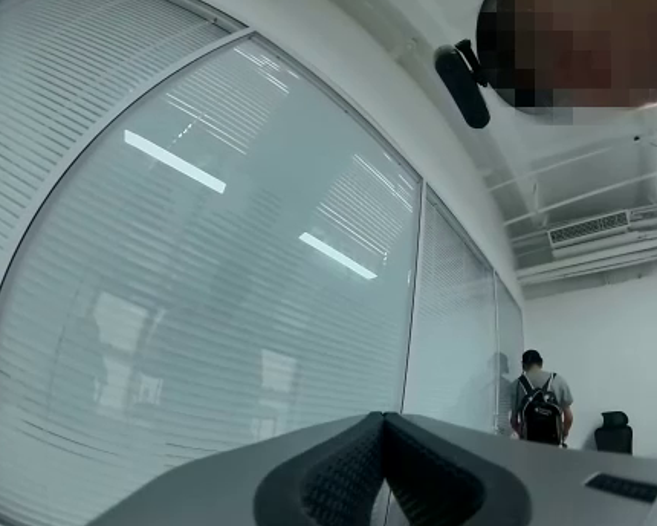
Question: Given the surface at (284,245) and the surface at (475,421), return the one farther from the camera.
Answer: The surface at (475,421).

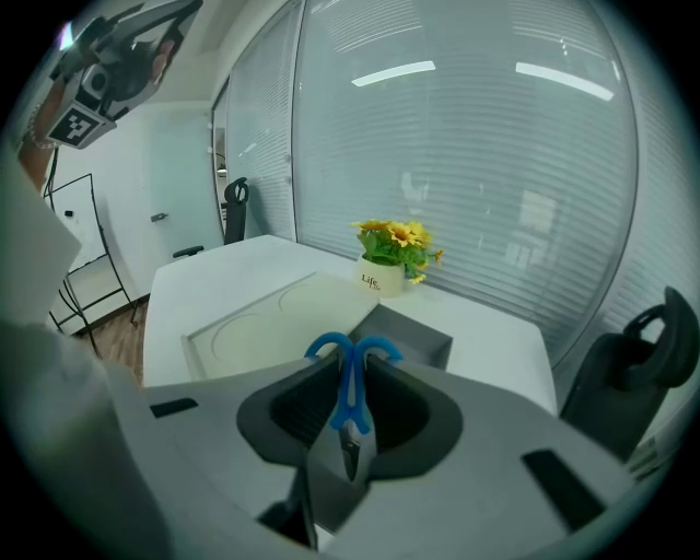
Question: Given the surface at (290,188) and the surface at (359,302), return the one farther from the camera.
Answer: The surface at (290,188).

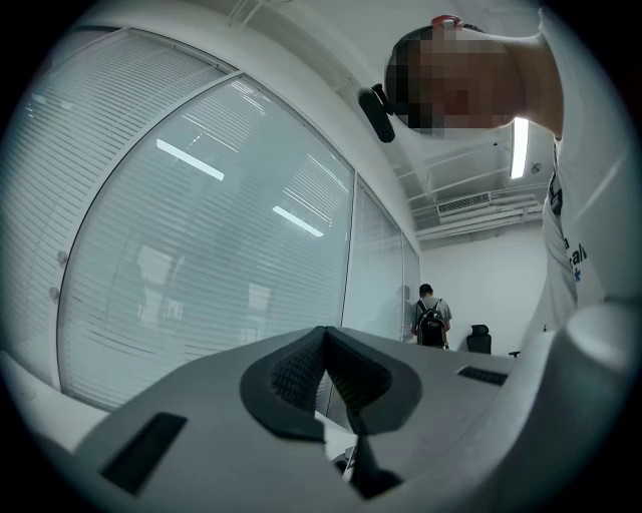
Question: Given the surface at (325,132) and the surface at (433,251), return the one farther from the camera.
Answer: The surface at (433,251).

